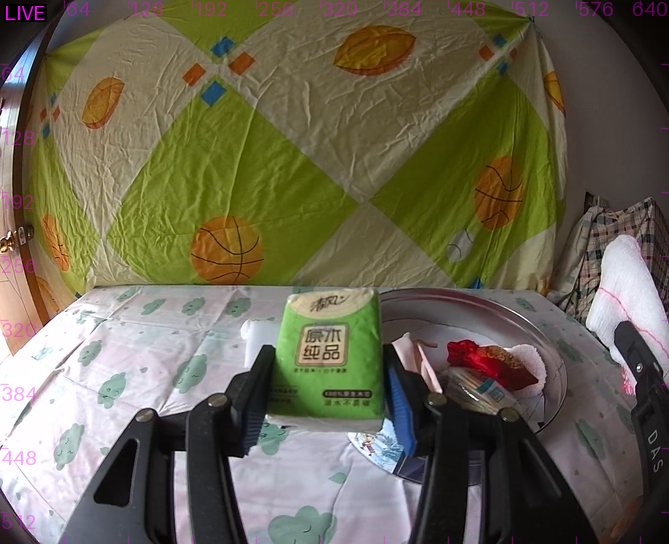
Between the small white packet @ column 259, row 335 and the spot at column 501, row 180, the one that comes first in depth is the small white packet @ column 259, row 335.
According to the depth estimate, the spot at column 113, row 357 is 27.4 centimeters from the camera.
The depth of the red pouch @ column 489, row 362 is 20.1 centimeters.
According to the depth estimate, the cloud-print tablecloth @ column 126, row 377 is 24.7 centimeters from the camera.
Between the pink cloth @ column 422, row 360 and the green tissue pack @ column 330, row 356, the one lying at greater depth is the pink cloth.
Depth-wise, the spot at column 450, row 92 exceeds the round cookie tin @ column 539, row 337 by 8.3 centimeters.
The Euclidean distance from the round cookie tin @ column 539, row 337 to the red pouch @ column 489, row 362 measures 12.7 centimeters.
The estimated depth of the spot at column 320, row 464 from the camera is 18.3 centimeters.
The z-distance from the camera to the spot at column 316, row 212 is 42.5 centimeters.
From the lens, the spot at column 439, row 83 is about 31.9 centimeters away.
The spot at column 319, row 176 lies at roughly 39.4 centimeters from the camera.
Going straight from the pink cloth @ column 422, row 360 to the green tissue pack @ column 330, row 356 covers 14.5 centimeters.
